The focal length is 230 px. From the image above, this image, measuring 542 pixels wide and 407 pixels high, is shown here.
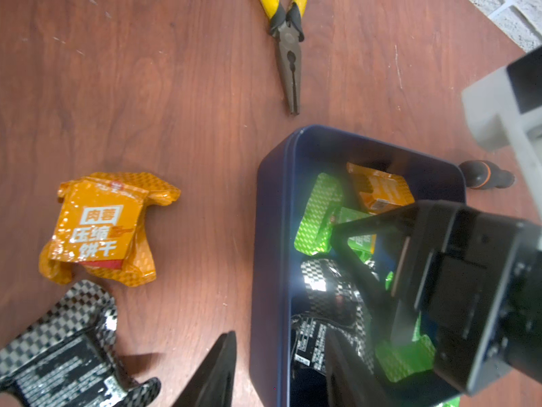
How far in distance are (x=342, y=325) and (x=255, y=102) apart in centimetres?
18.7

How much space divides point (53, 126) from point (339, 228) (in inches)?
7.93

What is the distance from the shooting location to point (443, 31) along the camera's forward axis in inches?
13.09

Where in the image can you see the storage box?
(267, 246)

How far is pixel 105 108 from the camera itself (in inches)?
6.22

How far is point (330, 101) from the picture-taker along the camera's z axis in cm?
23.2

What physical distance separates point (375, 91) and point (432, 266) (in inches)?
8.47

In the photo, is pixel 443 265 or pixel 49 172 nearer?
pixel 443 265

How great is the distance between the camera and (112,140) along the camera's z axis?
0.516 feet

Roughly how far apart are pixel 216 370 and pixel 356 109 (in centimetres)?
25.3

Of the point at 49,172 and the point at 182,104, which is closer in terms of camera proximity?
the point at 49,172

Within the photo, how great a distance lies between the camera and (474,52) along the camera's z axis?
0.36m

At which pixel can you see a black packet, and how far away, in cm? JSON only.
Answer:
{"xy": [46, 356], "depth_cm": 12.1}

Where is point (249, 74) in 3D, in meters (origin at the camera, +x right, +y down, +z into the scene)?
(-0.018, -0.104, 0.200)

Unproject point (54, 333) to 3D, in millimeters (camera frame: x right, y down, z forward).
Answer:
(-110, 62, 121)

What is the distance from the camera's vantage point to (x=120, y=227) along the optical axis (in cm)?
13.1

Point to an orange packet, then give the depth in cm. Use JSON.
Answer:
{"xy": [99, 229], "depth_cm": 12.7}

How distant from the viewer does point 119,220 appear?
0.427 feet

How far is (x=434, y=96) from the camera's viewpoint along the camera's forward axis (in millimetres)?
304

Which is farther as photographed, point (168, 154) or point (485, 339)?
point (168, 154)
